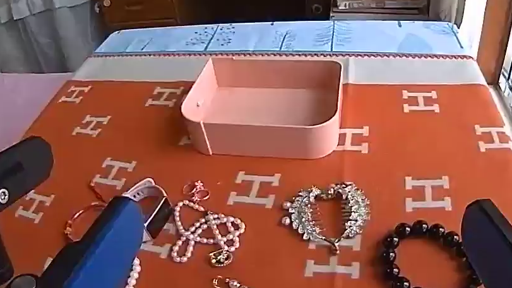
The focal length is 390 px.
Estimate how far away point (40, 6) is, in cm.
127.2
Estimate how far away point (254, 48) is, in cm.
61.5
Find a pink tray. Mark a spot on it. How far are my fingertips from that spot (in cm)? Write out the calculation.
Where the fingertips would meet: at (304, 203), depth ≈ 12.9 cm
Pink tray: at (269, 108), depth ≈ 48.2 cm
Forward = object depth − fingertip depth = 48.2 − 12.9 = 35.3 cm
Right of the fingertips ≈ -4.1 cm
Down from the fingertips ≈ -2.2 cm
Straight-line distance = √(forward² + right² + down²) = √(35.3² + (-4.1)² + (-2.2)²) = 35.6 cm
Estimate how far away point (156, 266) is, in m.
0.31
